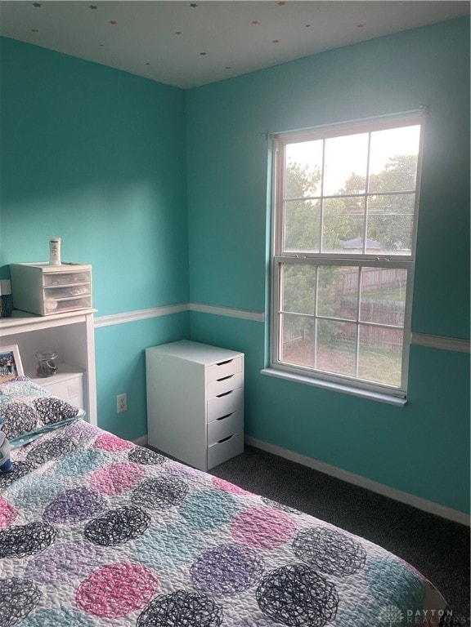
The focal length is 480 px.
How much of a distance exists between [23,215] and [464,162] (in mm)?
2163

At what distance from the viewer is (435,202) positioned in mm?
2320

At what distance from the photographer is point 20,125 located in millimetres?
2432

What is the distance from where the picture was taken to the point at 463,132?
220 cm

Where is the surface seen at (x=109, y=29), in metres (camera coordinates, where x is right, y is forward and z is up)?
(-0.58, 2.25, 1.32)

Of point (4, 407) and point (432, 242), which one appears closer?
point (4, 407)

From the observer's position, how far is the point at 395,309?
2.57 meters

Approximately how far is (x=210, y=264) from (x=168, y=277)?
298mm

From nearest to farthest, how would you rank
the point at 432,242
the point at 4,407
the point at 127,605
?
1. the point at 127,605
2. the point at 4,407
3. the point at 432,242

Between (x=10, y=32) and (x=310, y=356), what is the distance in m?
2.30

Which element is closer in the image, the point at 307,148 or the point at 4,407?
the point at 4,407

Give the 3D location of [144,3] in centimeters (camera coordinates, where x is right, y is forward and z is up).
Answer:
(-37, 199, 127)

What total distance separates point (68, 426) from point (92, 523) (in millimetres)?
680

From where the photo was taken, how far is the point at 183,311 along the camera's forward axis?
11.3ft

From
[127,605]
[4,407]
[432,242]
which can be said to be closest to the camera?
[127,605]

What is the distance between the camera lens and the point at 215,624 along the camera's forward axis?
1079 mm

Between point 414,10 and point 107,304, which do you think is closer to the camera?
point 414,10

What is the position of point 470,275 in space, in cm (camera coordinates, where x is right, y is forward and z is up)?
(109, 224, 18)

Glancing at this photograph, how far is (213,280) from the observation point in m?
3.30

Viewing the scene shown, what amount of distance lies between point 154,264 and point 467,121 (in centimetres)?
195

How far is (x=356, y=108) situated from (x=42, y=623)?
250 cm

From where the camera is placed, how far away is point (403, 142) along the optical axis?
8.06 feet

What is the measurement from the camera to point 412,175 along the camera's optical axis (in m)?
2.44
